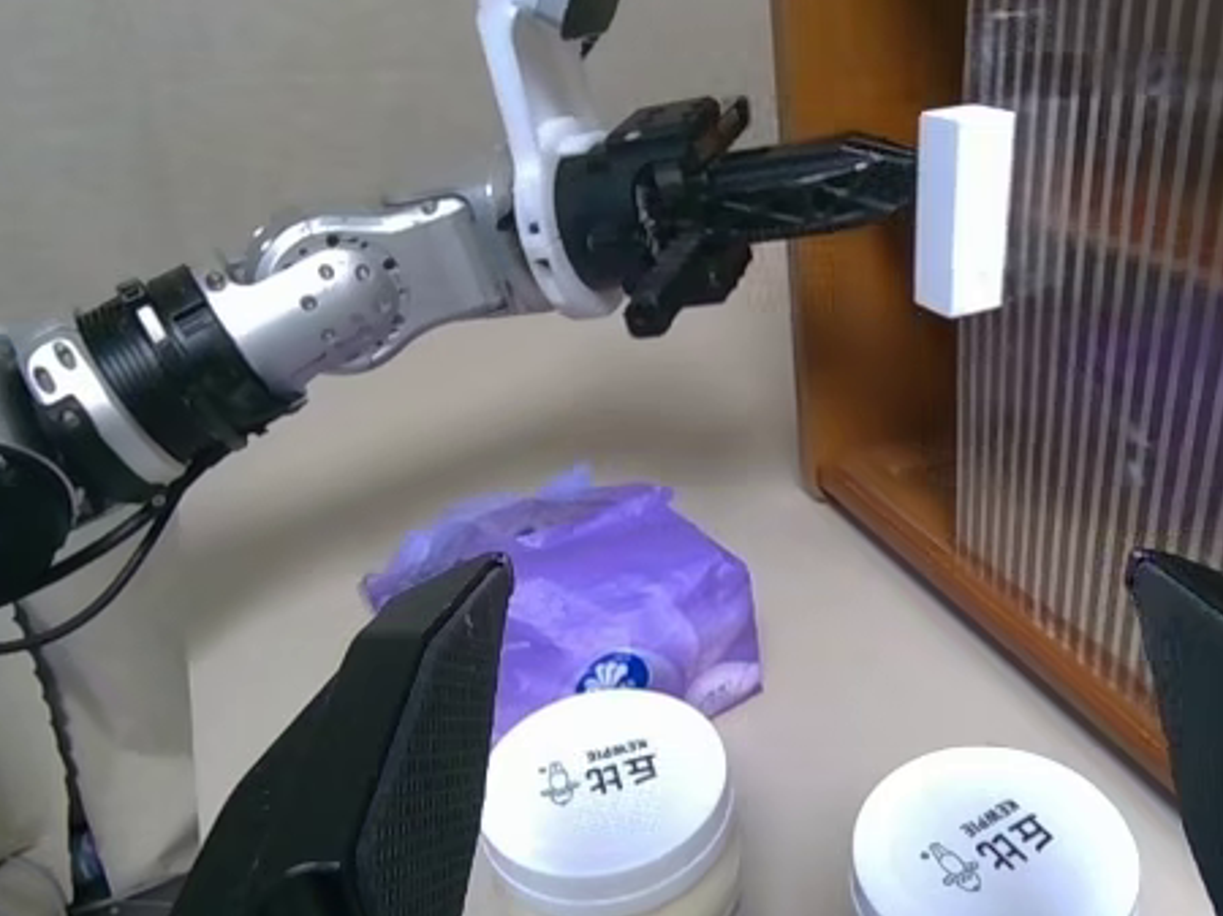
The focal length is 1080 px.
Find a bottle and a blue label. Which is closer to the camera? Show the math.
Bottle: at (612, 843), depth ~ 19.1 cm
Blue label: at (618, 667), depth ~ 29.3 cm
Comparison: 19.1 < 29.3
Answer: bottle
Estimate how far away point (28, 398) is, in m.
0.32
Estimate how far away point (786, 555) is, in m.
0.40
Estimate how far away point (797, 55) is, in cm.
32.9
